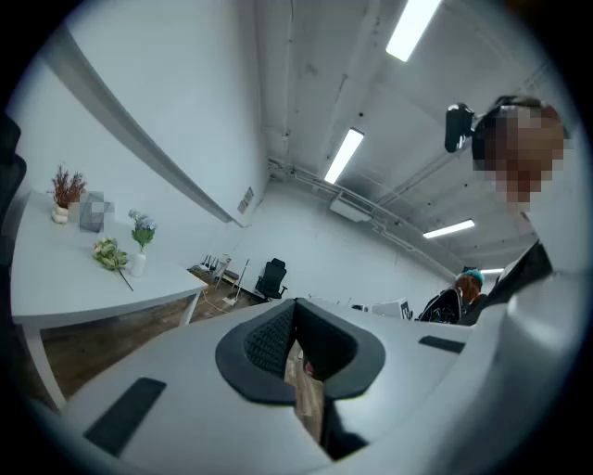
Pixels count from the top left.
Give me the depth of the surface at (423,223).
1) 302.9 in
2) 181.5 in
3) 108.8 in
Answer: 3
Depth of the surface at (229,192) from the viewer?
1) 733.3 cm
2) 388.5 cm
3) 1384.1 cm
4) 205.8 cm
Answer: 4
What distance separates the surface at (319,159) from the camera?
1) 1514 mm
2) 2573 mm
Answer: 2
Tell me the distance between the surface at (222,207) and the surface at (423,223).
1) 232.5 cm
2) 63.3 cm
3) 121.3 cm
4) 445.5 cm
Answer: 4
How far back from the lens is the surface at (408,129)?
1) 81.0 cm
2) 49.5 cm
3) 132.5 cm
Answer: 3
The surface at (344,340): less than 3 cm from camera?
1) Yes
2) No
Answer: 2
